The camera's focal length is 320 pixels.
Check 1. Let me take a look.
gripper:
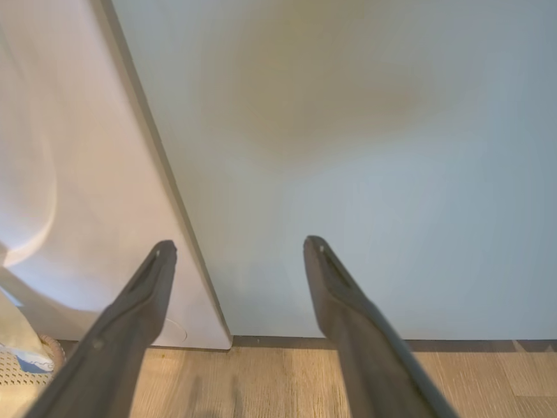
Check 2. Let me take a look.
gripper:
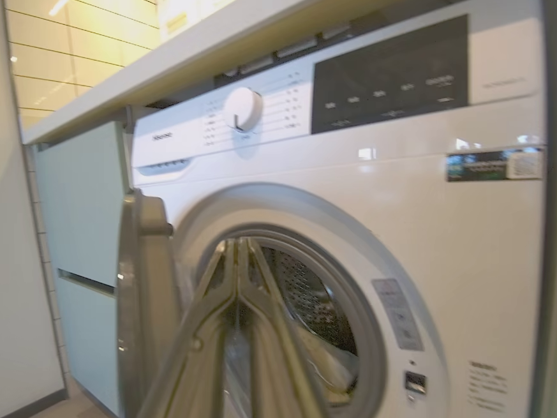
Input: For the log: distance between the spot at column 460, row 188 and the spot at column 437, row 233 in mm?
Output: 44 millimetres
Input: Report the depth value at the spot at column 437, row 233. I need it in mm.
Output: 301 millimetres
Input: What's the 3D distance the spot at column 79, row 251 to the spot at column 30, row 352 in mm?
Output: 453 millimetres
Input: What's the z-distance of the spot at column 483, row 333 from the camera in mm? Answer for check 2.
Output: 294 millimetres
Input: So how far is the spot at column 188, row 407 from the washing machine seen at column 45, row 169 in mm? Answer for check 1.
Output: 372 millimetres
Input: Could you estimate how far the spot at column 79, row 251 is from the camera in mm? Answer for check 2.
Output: 824 millimetres
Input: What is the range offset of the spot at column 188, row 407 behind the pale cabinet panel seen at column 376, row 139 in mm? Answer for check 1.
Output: 211 millimetres
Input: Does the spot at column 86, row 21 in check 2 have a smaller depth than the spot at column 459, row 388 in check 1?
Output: no
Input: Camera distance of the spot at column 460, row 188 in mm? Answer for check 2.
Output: 285 millimetres
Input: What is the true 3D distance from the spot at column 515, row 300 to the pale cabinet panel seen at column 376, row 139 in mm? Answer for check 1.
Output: 259 millimetres
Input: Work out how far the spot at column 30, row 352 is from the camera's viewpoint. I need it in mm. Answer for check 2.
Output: 926 millimetres
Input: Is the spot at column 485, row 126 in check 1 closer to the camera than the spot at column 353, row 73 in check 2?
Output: yes
